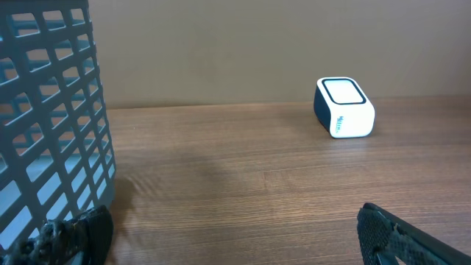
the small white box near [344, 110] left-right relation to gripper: right
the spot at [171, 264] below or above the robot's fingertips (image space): below
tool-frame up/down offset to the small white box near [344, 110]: down by 87 mm
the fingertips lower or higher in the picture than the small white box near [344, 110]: lower
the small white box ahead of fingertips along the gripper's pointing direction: 353 mm
